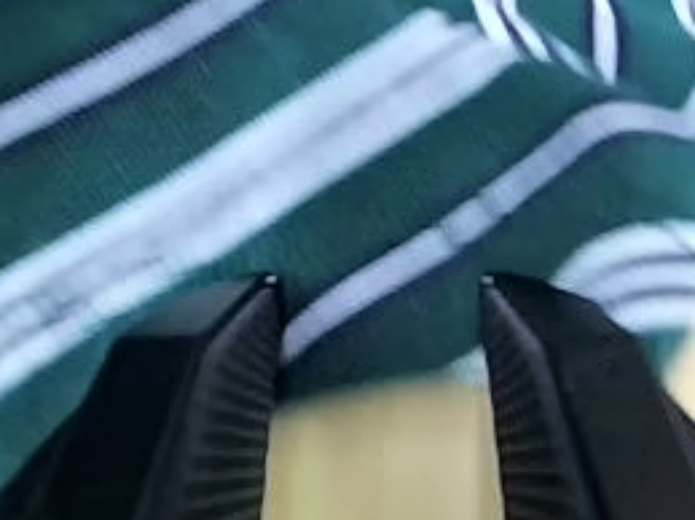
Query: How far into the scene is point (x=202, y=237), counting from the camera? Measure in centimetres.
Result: around 9.7 cm
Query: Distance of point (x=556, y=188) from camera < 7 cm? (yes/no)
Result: no
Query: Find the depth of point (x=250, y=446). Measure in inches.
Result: around 3.3 in
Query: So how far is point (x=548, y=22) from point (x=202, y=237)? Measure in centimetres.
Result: around 5.7 cm
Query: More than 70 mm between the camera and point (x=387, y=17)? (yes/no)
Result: yes
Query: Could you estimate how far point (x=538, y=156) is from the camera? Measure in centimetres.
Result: around 10.8 cm
